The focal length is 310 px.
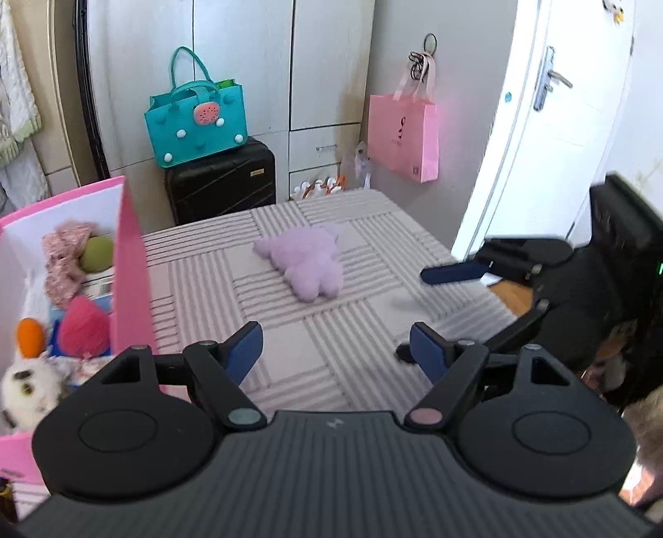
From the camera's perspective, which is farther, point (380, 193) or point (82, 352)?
point (380, 193)

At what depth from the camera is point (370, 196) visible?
509mm

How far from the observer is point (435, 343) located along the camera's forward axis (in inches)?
4.25

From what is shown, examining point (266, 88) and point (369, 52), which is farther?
point (369, 52)

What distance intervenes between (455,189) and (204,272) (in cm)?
81.9

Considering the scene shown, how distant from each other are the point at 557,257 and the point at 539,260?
0.053 feet

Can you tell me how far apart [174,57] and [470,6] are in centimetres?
90.9

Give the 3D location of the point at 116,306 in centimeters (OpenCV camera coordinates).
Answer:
(-14.1, 3.3, 16.3)

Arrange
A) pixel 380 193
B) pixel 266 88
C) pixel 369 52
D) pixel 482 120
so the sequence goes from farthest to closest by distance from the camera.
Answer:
pixel 369 52, pixel 266 88, pixel 482 120, pixel 380 193

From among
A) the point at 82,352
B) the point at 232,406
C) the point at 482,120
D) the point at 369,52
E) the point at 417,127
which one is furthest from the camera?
the point at 369,52

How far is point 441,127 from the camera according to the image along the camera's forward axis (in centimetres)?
88.8

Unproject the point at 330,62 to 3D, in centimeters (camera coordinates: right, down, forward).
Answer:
(-1.1, -74.1, 102.4)

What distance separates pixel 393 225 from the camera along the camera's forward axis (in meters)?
0.447

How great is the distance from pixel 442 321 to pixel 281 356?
17.4cm

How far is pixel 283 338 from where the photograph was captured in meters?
0.286

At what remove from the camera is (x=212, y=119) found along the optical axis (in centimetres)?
77.2

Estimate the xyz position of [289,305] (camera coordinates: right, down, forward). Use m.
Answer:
(-0.046, 0.052, 0.318)

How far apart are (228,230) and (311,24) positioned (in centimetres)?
93.5

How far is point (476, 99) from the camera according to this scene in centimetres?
73.5

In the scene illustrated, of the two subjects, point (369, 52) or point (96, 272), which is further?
point (369, 52)

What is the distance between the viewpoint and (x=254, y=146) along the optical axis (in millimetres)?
938

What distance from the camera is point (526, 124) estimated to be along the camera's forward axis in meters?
0.744

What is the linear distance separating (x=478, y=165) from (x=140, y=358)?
92.2 centimetres
